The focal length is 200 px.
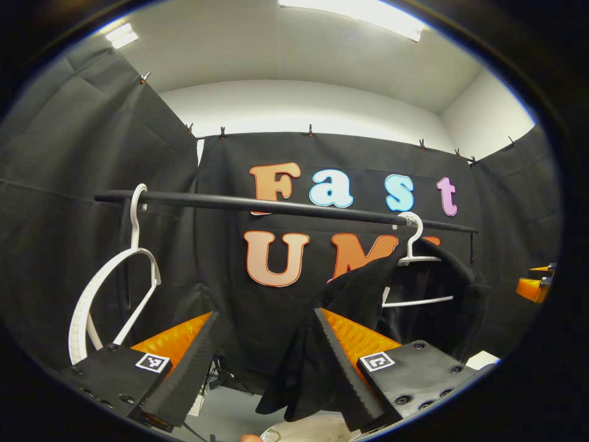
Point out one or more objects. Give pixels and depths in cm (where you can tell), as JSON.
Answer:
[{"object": "black garment", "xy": [360, 282], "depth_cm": 32.9}, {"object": "empty white hanger", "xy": [111, 288]}, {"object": "black rail", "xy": [273, 205], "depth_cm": 24.8}]

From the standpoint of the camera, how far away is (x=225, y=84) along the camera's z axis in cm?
177.2

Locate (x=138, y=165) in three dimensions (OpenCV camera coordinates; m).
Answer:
(-0.575, -0.246, 0.541)

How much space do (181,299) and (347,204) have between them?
3.189ft

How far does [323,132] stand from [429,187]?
79.4cm

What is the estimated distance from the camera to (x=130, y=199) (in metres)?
0.18

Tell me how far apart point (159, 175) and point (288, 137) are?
2.633 feet

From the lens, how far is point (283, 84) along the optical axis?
1.86 m

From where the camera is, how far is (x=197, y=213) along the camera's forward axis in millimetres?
949

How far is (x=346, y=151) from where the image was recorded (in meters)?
1.09

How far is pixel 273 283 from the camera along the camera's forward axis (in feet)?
2.93

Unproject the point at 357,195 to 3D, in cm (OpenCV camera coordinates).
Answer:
(33.0, -14.9, 98.0)

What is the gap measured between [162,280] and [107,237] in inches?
13.91

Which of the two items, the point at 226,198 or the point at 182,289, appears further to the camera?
the point at 182,289

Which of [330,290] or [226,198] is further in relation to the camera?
[330,290]

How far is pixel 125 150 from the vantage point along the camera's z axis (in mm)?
451

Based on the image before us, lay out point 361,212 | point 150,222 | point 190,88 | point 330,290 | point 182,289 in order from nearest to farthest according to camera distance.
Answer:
point 361,212 < point 330,290 < point 150,222 < point 182,289 < point 190,88

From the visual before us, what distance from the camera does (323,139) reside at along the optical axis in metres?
1.13
